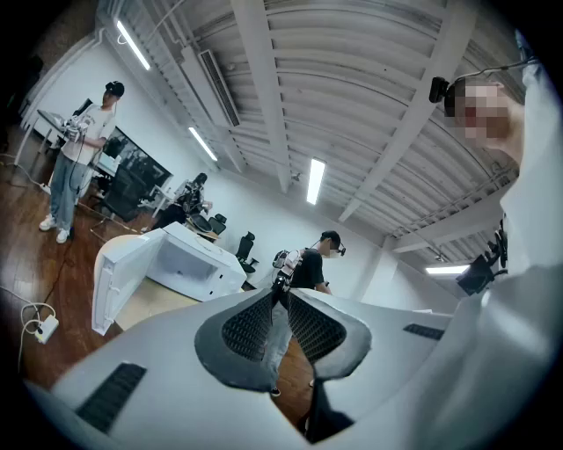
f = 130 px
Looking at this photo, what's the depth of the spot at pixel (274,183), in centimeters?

386 centimetres

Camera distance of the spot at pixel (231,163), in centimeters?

424 centimetres

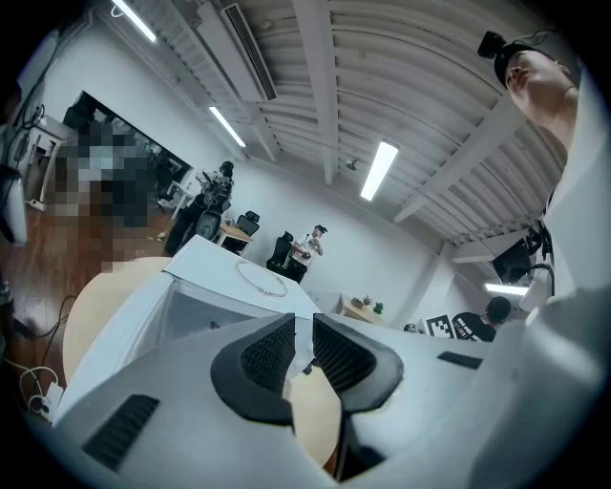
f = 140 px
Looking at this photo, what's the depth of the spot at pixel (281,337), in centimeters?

9 centimetres

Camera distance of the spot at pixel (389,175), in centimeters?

216 centimetres

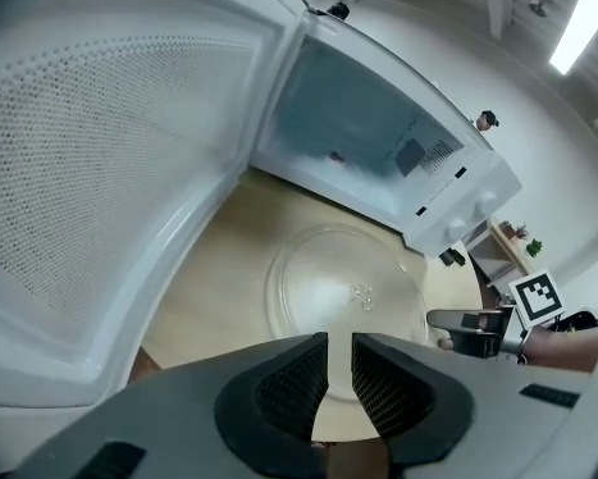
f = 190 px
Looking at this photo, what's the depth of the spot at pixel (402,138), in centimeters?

42 centimetres

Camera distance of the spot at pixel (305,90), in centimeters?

40 centimetres

